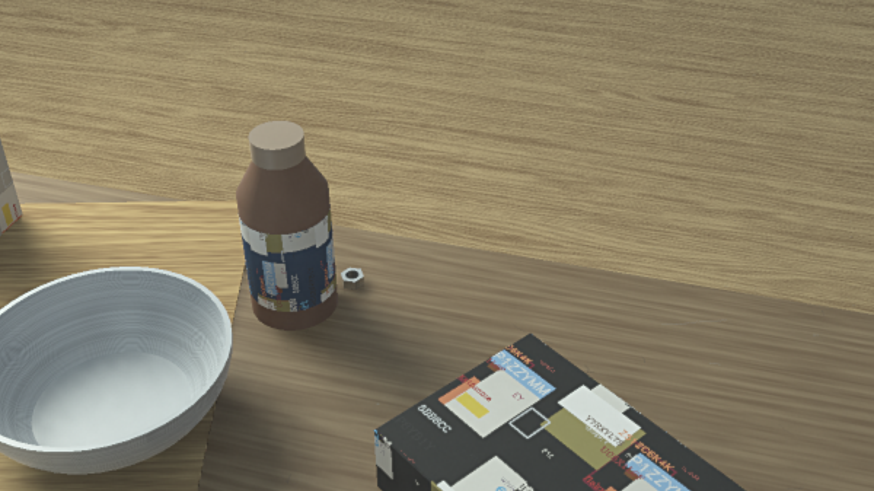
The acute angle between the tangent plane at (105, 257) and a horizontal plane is 0°.
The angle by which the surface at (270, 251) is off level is 90°.
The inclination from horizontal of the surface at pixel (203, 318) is 67°.
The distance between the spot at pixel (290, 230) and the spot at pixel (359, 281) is 8.5 cm.
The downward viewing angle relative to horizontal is 38°.
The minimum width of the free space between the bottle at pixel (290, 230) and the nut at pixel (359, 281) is 0.5 cm.
